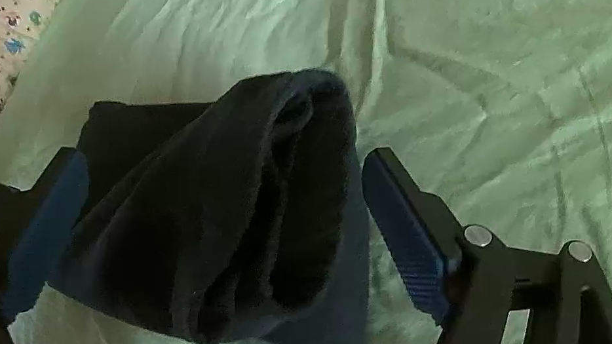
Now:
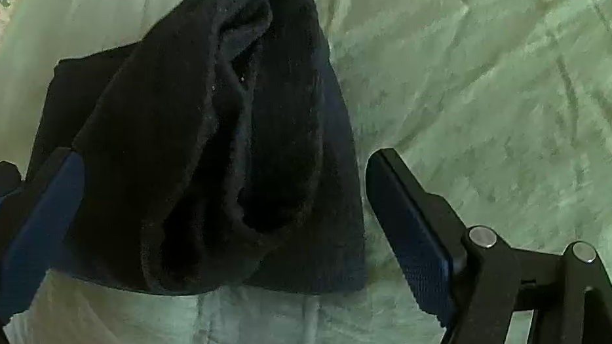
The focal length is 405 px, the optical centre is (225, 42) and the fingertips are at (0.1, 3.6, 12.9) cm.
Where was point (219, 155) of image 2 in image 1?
[256, 237]
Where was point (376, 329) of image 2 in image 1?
out of view
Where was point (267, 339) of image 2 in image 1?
out of view
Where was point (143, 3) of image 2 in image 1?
[179, 51]
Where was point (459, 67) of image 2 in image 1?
[469, 171]
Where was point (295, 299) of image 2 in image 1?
out of view
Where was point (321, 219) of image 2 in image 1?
[334, 294]
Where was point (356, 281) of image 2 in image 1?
out of view
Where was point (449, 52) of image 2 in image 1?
[462, 155]
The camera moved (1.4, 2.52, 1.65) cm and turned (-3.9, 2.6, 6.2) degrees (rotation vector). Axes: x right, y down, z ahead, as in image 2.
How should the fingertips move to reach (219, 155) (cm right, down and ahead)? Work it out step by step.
Same point in image 1: (256, 237)
Lens distortion: too large to triangulate
Depth by eye: about 13.7 cm
Right of the camera: about -0.2 cm
Down from the camera: about 4.0 cm
Offset = (right, down, depth) - fingertips = (-0.2, 4.0, 13.7) - (0.1, 3.6, 12.9) = (-0.3, 0.4, 0.8) cm
Between the fingers? maybe
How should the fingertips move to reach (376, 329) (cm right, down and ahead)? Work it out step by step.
Same point in image 1: out of view, so can't triangulate
Depth by eye: about 11.1 cm
Right of the camera: about 5.5 cm
Down from the camera: about 10.4 cm
Offset = (right, down, depth) - fingertips = (5.5, 10.4, 11.1) - (0.1, 3.6, 12.9) = (5.4, 6.8, -1.8) cm
Between the fingers? no
